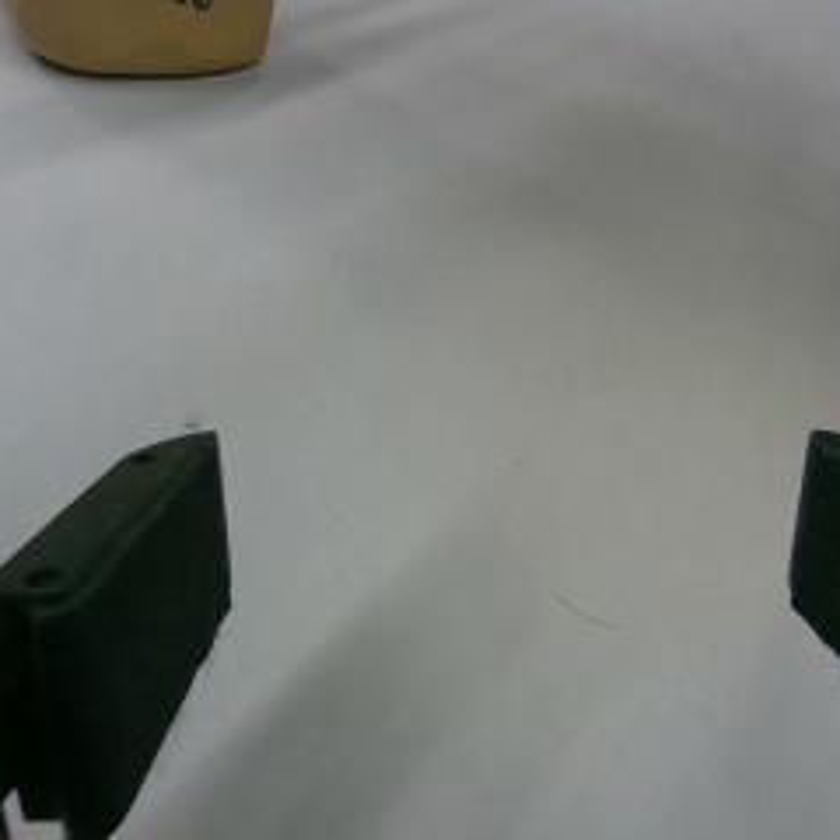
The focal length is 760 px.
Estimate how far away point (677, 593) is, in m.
0.166
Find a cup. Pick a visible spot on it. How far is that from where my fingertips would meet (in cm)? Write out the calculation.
Where the fingertips would meet: pixel (516, 471), depth: about 11.4 cm
Cup: pixel (145, 36), depth: about 22.5 cm
Forward = object depth - fingertip depth = 22.5 - 11.4 = 11.1 cm
Right of the fingertips: about -10.1 cm
Down from the fingertips: about -12.2 cm
Straight-line distance = sqrt(forward^2 + right^2 + down^2) = sqrt(11.1^2 + (-10.1)^2 + (-12.2)^2) = 19.3 cm
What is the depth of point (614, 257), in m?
0.239
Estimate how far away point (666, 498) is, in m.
0.182
